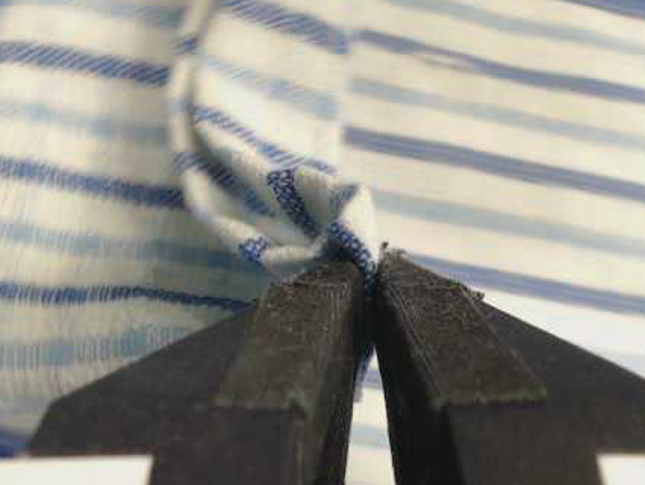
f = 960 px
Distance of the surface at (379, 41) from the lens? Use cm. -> Approx. 23.3 cm.
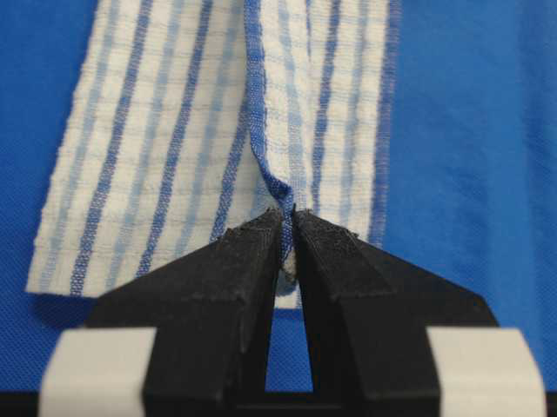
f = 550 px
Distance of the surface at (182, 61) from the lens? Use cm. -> Approx. 24.5 cm.
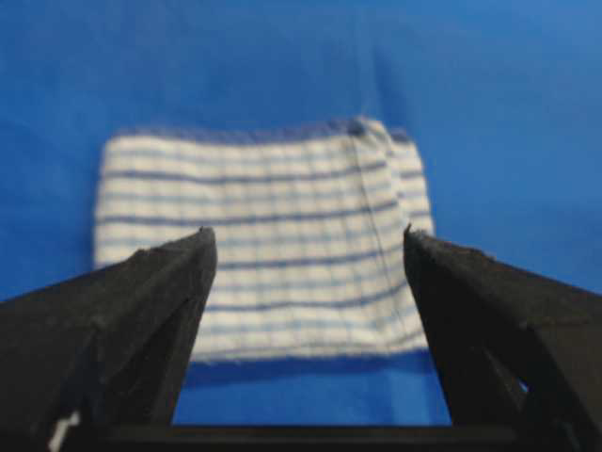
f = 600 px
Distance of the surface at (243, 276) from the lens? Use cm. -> Approx. 33.0 cm.
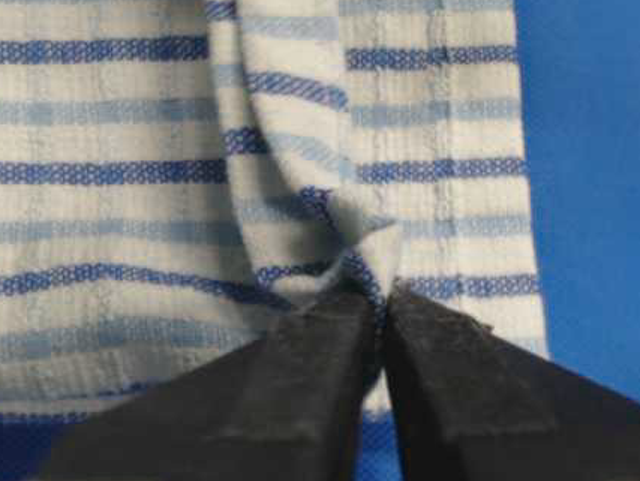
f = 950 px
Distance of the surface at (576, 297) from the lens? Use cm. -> Approx. 20.4 cm.
